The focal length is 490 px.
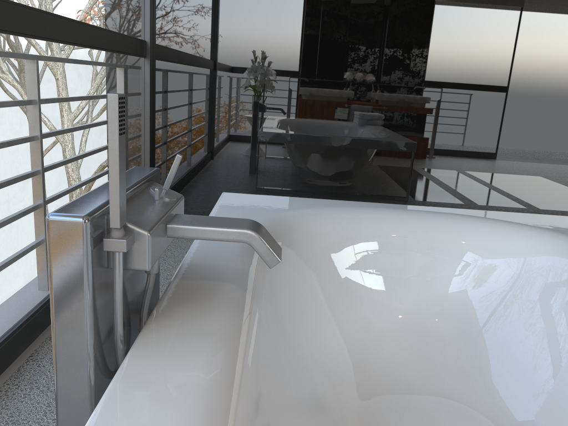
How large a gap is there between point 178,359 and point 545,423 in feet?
3.52

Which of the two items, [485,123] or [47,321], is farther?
[485,123]

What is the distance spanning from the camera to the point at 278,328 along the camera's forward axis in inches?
46.5

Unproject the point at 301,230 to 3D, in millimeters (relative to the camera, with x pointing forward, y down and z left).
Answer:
(1559, 71, -55)

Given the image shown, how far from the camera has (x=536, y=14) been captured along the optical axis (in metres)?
2.75

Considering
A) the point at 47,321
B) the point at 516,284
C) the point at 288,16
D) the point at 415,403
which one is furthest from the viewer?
the point at 288,16

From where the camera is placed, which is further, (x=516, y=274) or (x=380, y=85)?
(x=380, y=85)

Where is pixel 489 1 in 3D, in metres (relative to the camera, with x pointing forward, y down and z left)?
(2.74, -1.15, -1.14)

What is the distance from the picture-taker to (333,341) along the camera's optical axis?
151 cm

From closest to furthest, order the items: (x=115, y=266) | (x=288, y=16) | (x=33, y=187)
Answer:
(x=115, y=266), (x=288, y=16), (x=33, y=187)

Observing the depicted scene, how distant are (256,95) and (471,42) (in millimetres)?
1258

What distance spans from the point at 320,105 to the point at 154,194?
6.88 ft

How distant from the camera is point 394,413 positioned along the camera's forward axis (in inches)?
54.8

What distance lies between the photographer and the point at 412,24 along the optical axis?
2.77 m

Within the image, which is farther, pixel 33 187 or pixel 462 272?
pixel 33 187

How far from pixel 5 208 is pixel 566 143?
3.14 m

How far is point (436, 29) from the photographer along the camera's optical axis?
2777 mm

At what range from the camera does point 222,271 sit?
3.51 feet

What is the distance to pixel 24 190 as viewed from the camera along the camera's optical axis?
253 cm

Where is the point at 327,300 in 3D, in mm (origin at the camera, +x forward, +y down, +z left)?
(1563, 293, -138)

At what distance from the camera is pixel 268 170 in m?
2.98

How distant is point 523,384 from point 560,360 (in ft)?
0.40

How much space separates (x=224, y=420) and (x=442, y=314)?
3.85 feet
